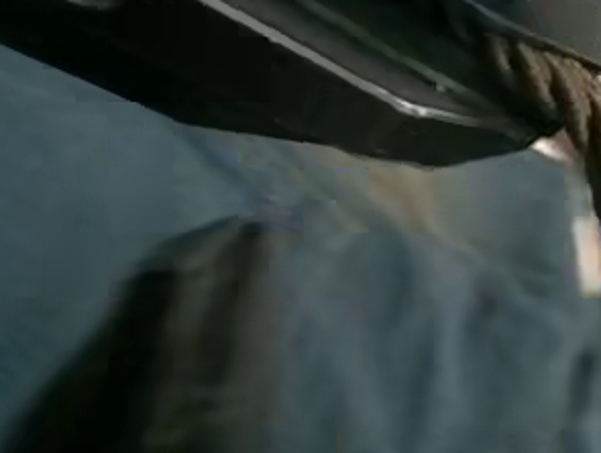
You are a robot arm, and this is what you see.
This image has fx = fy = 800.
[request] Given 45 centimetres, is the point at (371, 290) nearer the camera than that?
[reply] yes
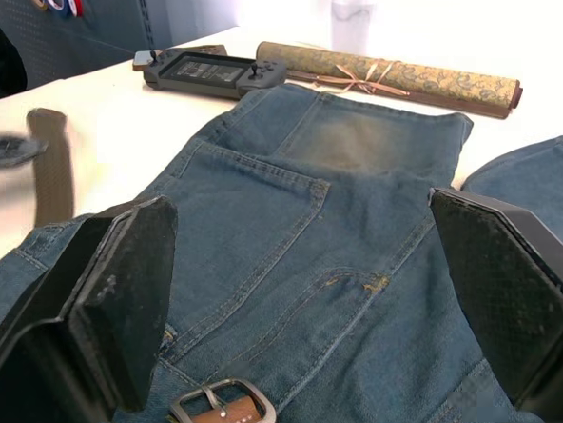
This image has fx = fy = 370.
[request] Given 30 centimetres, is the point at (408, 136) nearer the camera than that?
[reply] no
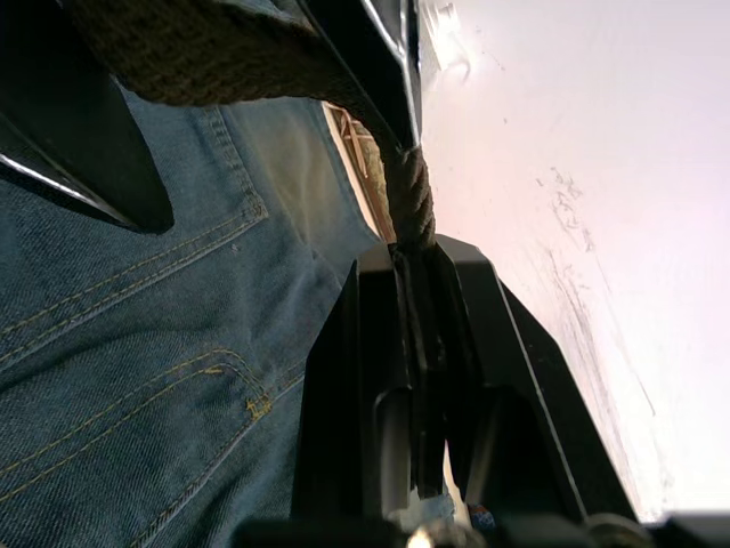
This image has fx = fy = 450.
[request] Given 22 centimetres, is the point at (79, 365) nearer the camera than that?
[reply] yes
